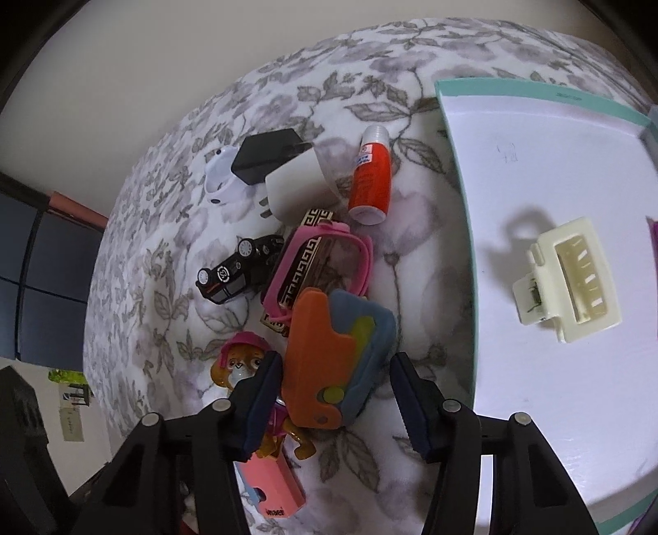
Is the distance from the camera to the white tray located at 514,124 smaller than the distance from the camera to the spot at pixel 294,150?
A. Yes
B. No
Answer:
A. Yes
which one is more distant the orange-and-blue toy located at 335,354 or the spot at pixel 385,128
A. the orange-and-blue toy located at 335,354
B. the spot at pixel 385,128
Answer:
B. the spot at pixel 385,128
Work out how far the orange-and-blue toy located at 335,354 is from the white tray located at 514,124.
A. 10 cm
B. 67 cm
C. 36 cm
D. 19 cm
Answer:
D. 19 cm
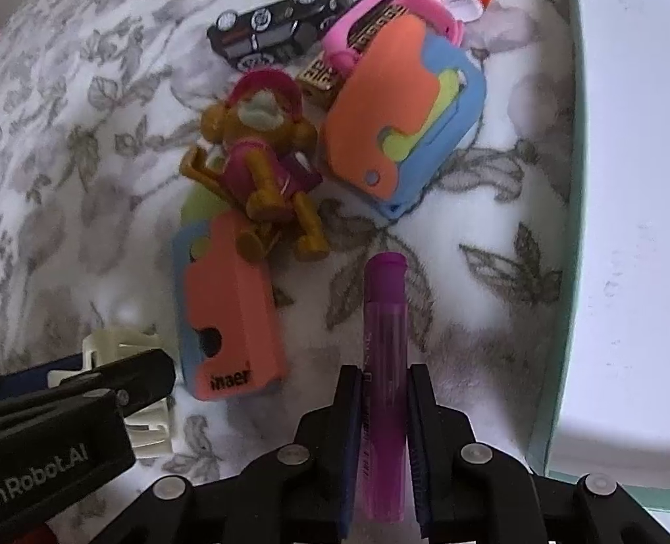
Is the distance from the camera to the spot at pixel 127,228 smaller than the distance from the camera to the purple marker located at 385,387?
A. Yes
B. No
Answer:
B. No
which one is more distant the spot at pixel 599,395 or the spot at pixel 267,70
A. the spot at pixel 599,395
B. the spot at pixel 267,70
Answer:
B. the spot at pixel 267,70
Work out how far the spot at pixel 599,395 is from the purple marker located at 385,387.
A. 4 cm
B. 8 cm
Answer:
B. 8 cm
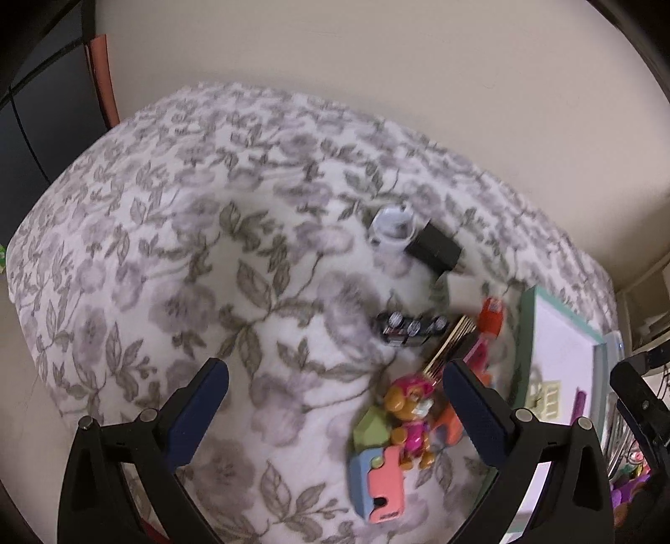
Is the distance from the camera to the spot at pixel 279,487 smaller than the distance from the camera to the black charger located at 436,251?
A. No
B. Yes
Answer:
B. Yes
which one is more distant the spot at pixel 272,162 or the orange tube located at 491,320
A. the orange tube located at 491,320
B. the spot at pixel 272,162
Answer:
B. the spot at pixel 272,162
Work out how far the black charger located at 436,251 is from the spot at pixel 132,246.
A. 35 cm
B. 16 cm
Answer:
A. 35 cm
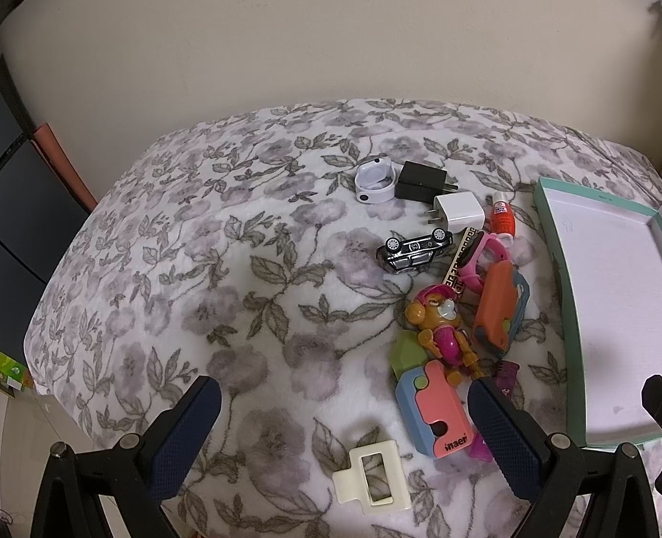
Is the distance from the camera to the pink-and-blue block located at 432,409 smaller than the distance from the camera to the black charger located at 423,181?
A. Yes
B. No
Answer:
A. Yes
which one is more distant the round white case located at 375,181 or the black toy car located at 416,249
A. the black toy car
B. the round white case
Answer:
B. the round white case
Work out how far the orange bottle located at 504,217 is from the floral blanket located at 201,263.
A. 14 cm
B. 35 cm
C. 22 cm
D. 54 cm
Answer:
B. 35 cm
